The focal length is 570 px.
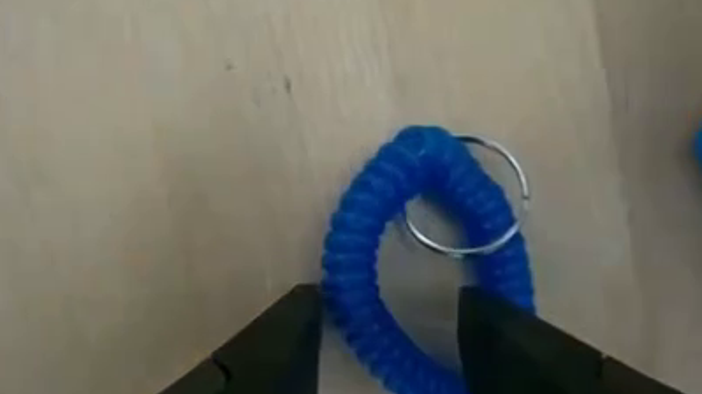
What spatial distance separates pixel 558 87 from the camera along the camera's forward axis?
0.119 metres

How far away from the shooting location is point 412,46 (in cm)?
11.3

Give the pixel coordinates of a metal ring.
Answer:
(444, 250)

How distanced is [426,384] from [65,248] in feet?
0.226

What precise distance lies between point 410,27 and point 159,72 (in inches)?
1.90

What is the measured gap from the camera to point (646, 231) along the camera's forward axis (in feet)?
0.406

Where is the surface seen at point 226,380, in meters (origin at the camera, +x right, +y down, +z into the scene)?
(-0.015, 0.022, 0.067)

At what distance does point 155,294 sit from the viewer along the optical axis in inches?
3.99

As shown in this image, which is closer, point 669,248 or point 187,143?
point 187,143

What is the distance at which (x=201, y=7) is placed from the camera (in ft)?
0.340

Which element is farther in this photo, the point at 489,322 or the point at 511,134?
the point at 511,134

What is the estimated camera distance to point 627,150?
123mm

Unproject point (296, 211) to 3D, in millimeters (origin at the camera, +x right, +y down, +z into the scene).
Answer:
(-10, 3, 107)

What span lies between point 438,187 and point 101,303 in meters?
0.064

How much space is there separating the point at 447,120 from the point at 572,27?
0.034 meters

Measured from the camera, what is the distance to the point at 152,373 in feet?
0.332

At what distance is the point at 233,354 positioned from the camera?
0.074 metres
